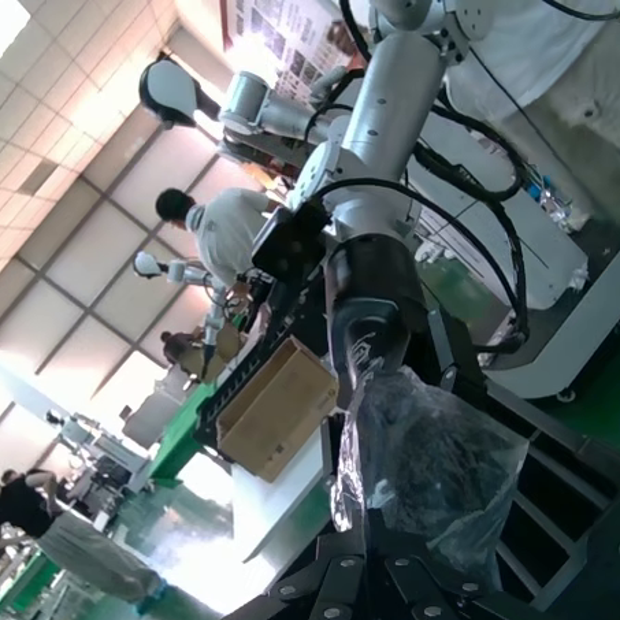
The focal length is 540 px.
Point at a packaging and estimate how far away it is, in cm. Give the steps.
Position in the image: (290, 396)
Edge pixels: (235, 461), (319, 359)
Span in the image = sqrt((319 - 235)**2 + (461 - 359)**2) = 132 px
Actual span ~ 31.6 cm
Depth = focal length * actual span / span in the image = 540 * 31.6 / 132 = 129.3 cm
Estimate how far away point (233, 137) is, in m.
1.55
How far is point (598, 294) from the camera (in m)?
1.58
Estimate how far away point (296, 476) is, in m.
1.22
